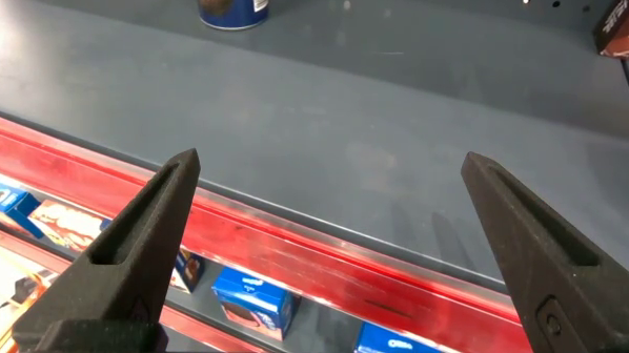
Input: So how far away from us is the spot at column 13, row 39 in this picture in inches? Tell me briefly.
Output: The spot at column 13, row 39 sits 11 in from the camera.
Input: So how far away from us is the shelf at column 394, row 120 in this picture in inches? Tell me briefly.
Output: The shelf at column 394, row 120 sits 9 in from the camera.
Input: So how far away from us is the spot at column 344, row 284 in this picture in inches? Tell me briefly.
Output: The spot at column 344, row 284 sits 7 in from the camera.
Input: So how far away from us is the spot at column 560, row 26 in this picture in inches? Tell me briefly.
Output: The spot at column 560, row 26 sits 12 in from the camera.
